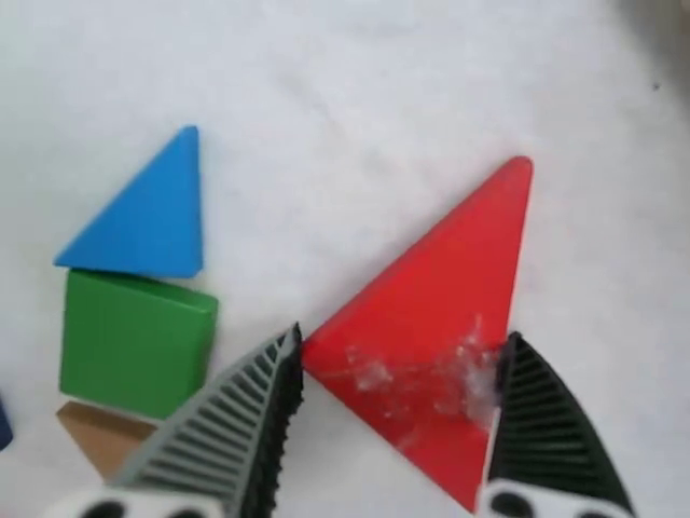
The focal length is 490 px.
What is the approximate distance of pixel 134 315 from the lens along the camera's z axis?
111 mm

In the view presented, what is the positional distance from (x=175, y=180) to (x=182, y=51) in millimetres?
26

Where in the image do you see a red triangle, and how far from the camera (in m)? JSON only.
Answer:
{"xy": [431, 313], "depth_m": 0.110}

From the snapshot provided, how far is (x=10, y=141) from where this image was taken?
10.8cm

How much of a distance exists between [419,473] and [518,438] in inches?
2.16

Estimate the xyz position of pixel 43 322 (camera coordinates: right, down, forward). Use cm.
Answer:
(-7.7, 1.5, 12.5)

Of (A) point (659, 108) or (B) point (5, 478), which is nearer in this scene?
(A) point (659, 108)

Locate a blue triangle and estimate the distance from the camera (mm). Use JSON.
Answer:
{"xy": [146, 216], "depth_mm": 106}

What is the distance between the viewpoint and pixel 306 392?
0.130m

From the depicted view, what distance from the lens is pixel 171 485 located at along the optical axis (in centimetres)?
7.9

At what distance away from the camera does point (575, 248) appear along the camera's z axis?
0.113 meters

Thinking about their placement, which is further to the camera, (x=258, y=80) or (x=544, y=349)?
(x=544, y=349)

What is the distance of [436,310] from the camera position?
0.110 m

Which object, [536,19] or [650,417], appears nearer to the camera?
[536,19]

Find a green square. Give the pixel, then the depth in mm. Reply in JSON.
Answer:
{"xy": [135, 340], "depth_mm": 113}

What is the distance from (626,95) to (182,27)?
0.301 feet

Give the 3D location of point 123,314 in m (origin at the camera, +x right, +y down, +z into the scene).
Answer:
(-0.050, 0.012, 0.111)

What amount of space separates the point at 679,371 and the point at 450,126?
88 mm

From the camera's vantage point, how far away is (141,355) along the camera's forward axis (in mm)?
115

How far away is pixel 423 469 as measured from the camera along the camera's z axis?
4.89 inches
